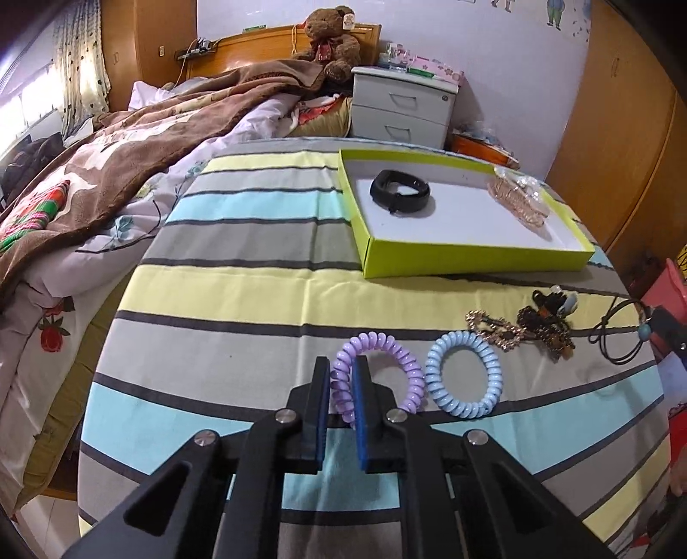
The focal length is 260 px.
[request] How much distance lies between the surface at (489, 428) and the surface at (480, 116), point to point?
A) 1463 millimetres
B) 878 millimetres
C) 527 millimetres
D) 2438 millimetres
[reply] A
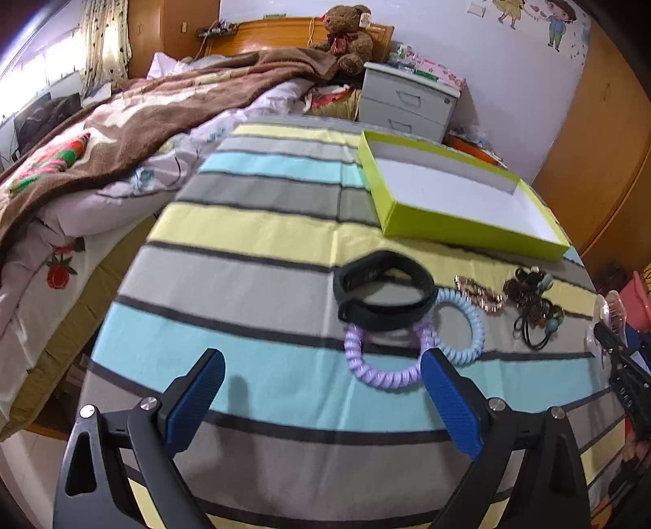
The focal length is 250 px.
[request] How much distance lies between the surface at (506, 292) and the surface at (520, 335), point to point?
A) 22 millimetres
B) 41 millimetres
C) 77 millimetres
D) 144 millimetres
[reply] B
